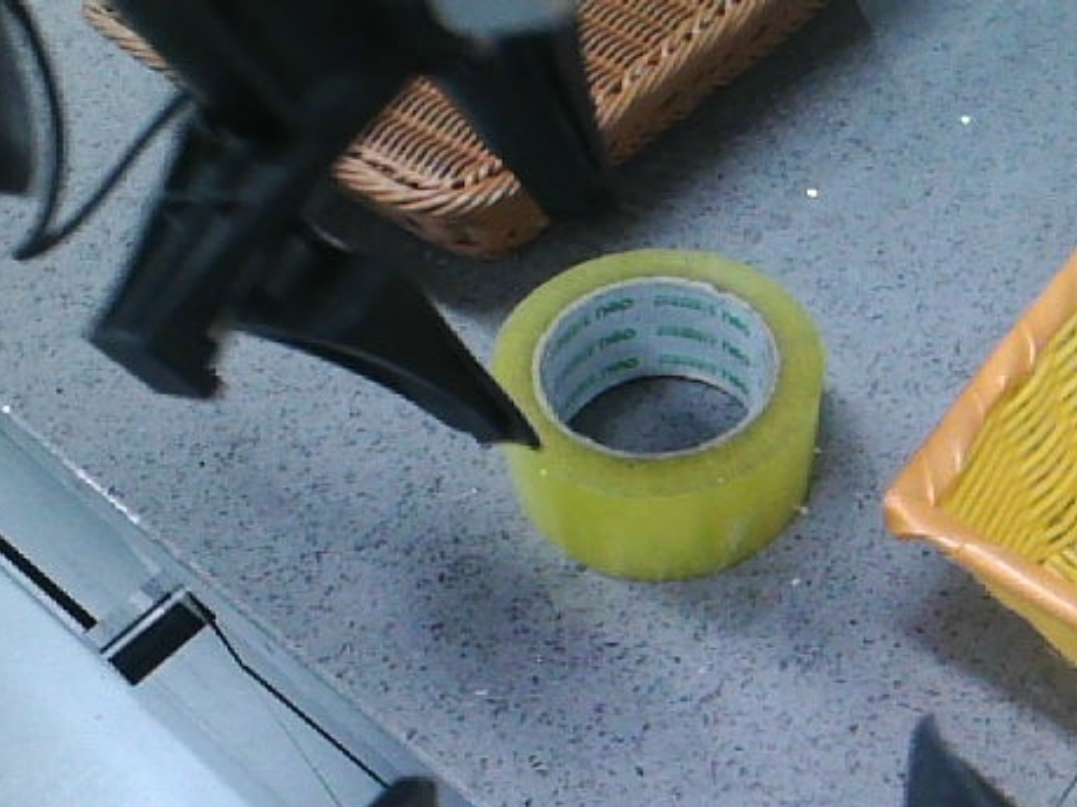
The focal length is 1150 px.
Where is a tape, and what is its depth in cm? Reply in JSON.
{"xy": [639, 315], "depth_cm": 41.4}
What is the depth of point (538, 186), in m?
0.31
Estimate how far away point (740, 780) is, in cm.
34.6
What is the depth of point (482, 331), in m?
0.46
